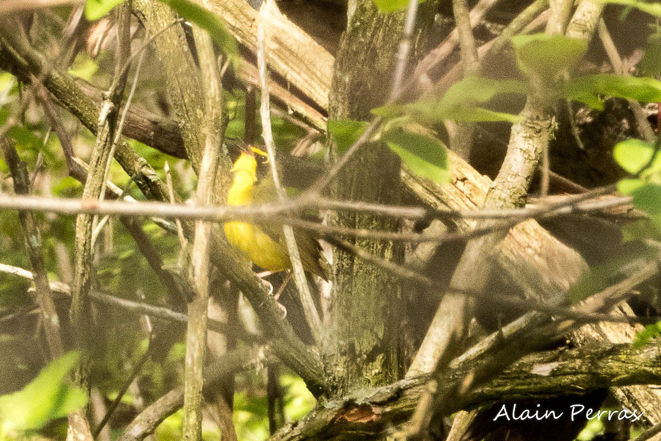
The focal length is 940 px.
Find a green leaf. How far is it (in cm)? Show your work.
Pixel: (466, 101)
Edges: (384, 110), (527, 89)
Apparent size = √((527 - 384)² + (110 - 89)²) = 145 px
True size ≈ 7.0 cm
Depth = focal length × true size / apparent size = 940 × 7.0 / 145 = 45.4 cm
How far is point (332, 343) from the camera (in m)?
0.652
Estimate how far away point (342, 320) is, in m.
0.655
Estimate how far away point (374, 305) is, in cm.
66.2
